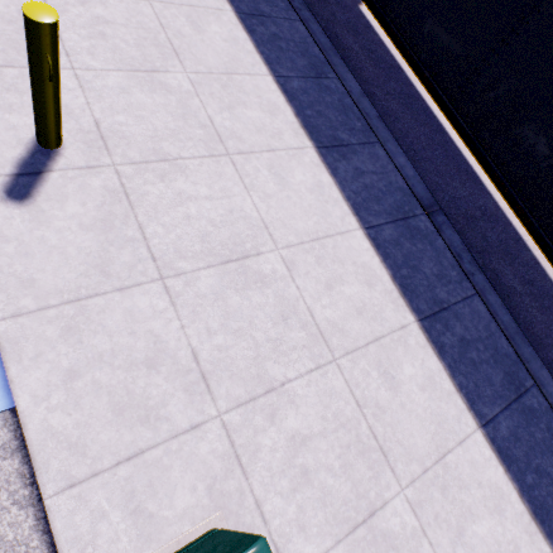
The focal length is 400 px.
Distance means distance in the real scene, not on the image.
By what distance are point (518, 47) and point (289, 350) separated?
3.88 m

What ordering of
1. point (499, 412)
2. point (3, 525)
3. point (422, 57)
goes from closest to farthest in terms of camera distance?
point (3, 525) < point (499, 412) < point (422, 57)

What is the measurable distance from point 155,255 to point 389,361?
8.26 ft

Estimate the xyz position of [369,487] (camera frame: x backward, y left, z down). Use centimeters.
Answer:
(-340, -78, 180)

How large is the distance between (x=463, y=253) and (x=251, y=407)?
372 cm

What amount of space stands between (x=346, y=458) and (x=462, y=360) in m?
1.96

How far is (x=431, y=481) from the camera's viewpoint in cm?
367

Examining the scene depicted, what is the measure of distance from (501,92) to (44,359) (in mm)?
5095

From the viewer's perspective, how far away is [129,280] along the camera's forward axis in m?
3.38

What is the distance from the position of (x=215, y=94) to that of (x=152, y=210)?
1.97 meters

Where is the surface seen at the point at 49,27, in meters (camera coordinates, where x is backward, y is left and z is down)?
(-2.75, 1.53, -1.68)

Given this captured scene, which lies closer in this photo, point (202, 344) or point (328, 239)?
point (202, 344)

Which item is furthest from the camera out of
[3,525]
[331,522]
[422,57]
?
[422,57]

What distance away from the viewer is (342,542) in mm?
3110

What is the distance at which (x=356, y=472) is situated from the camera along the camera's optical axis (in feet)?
11.2

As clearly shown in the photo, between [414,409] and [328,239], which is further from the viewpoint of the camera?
[328,239]

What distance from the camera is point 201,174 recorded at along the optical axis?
423 centimetres

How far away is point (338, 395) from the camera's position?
12.1ft

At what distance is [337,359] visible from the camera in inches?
152

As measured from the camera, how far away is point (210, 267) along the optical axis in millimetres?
3762

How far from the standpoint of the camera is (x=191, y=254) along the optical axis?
374 centimetres

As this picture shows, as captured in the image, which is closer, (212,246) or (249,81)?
(212,246)

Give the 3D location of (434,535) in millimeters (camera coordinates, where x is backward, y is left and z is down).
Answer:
(-3445, -1360, 2237)
